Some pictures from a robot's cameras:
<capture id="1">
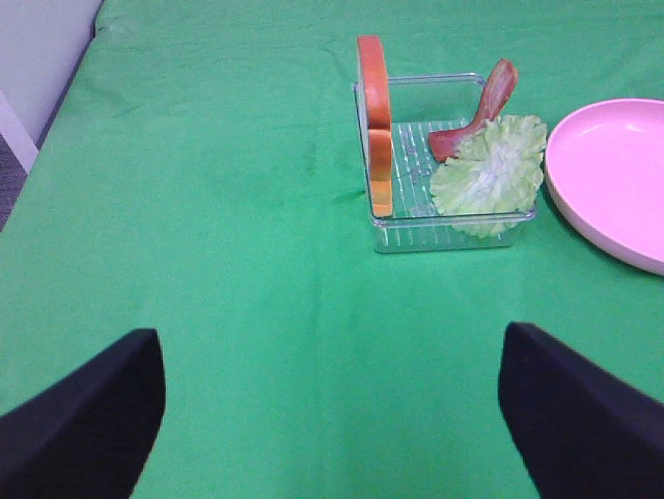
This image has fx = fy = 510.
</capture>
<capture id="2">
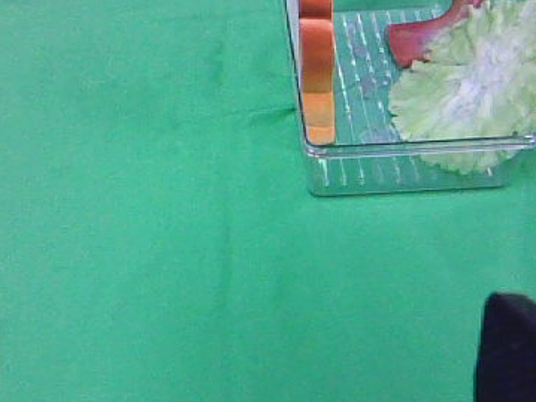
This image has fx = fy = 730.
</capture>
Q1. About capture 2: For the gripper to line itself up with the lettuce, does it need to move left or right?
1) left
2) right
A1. 2

